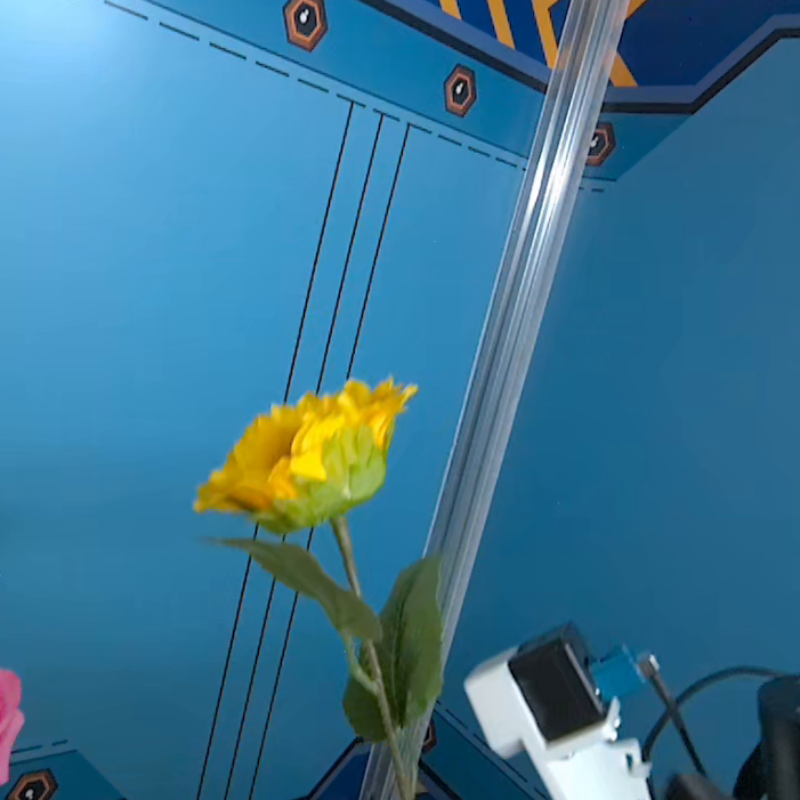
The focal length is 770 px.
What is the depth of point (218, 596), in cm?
75.6
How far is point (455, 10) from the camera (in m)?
0.719
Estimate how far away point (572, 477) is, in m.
0.804
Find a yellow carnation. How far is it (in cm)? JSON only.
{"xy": [306, 463], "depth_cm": 29.2}
